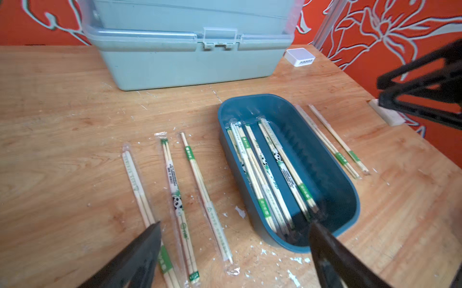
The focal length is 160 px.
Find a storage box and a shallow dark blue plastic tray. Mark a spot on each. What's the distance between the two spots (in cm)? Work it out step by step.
Storage box: pixel (164, 43), depth ≈ 27.7 cm
Shallow dark blue plastic tray: pixel (328, 182), depth ≈ 27.7 cm
Difference in the image plane ≈ 35.9 cm
Depth difference = 27.7 - 27.7 = 0.0 cm
Distance = sqrt(difference in the image plane^2 + depth difference^2) = sqrt(35.9^2 + 0.0^2) = 35.9 cm
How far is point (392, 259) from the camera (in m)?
0.258
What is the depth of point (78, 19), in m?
0.373
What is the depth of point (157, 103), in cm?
33.6
